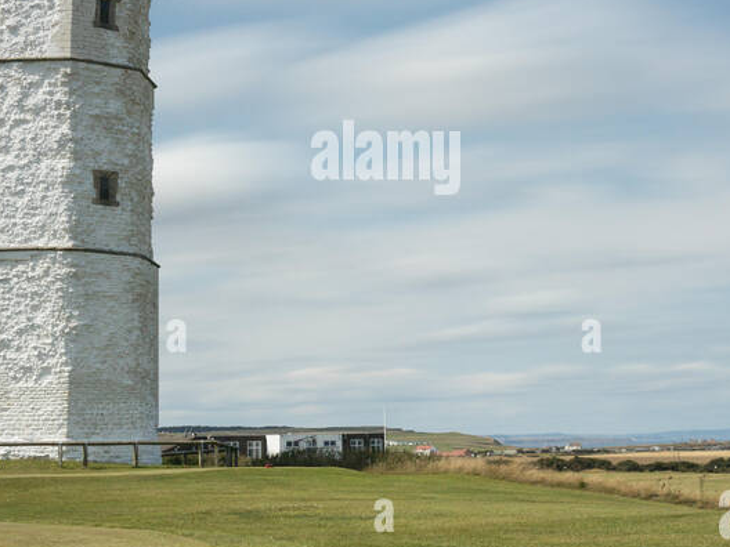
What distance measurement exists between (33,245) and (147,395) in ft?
22.0

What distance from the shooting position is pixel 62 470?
39.2 m

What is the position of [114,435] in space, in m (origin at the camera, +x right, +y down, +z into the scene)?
(-8.66, 5.59, 45.80)

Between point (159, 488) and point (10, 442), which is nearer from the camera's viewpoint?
point (159, 488)

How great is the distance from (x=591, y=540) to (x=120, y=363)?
1098 inches

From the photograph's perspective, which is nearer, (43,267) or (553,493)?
(553,493)

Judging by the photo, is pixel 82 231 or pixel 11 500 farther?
pixel 82 231

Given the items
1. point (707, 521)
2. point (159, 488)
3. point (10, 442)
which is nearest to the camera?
point (707, 521)

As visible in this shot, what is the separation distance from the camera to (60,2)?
45.6 m

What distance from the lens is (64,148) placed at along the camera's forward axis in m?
45.2

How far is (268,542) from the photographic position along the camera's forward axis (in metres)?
19.1

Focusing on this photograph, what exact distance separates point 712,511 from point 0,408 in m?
25.7

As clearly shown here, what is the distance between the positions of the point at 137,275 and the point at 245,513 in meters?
22.0

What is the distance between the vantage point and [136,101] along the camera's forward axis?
47397 millimetres

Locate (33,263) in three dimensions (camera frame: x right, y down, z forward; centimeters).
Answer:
(-1128, -37, 4505)

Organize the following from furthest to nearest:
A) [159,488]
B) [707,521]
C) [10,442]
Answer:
[10,442] > [159,488] > [707,521]

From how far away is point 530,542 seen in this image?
20.2 metres

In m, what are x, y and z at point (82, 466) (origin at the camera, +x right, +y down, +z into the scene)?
(-8.65, 5.88, 40.65)

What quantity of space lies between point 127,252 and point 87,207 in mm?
2109

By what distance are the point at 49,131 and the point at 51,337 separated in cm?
708

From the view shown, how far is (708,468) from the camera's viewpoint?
5379 cm

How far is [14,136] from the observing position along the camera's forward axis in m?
45.5

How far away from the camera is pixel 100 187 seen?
151 ft
